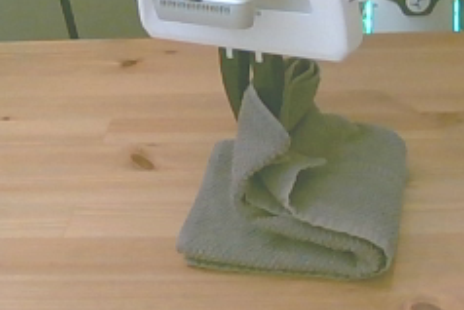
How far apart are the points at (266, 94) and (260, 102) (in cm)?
1.1
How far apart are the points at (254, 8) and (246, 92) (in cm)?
8.5
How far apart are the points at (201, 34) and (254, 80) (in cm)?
6.0
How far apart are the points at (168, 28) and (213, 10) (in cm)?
5.4
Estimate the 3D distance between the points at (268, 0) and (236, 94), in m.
0.102
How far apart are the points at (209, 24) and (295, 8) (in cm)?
8.6
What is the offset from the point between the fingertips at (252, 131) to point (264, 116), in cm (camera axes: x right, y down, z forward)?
1.1, -1.5, -1.0
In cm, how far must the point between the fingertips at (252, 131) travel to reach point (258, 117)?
2.5
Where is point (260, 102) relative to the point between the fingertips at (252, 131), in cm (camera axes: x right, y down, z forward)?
0.9, -2.7, -2.8
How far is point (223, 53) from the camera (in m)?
0.664
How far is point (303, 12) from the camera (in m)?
0.602
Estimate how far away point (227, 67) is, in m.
0.669
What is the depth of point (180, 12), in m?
0.658
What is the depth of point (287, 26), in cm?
61.3
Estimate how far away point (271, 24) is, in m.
0.619
